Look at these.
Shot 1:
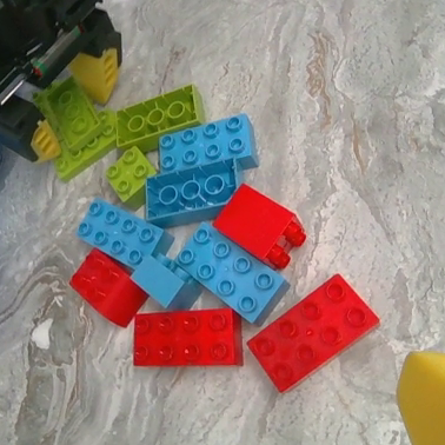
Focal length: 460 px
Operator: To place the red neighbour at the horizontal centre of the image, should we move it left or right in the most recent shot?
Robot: left
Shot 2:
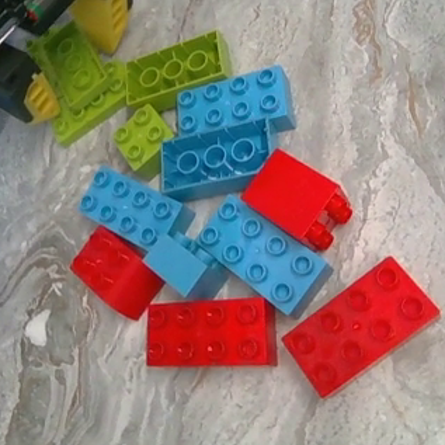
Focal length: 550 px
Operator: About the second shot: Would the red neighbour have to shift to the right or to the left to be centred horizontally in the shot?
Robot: left
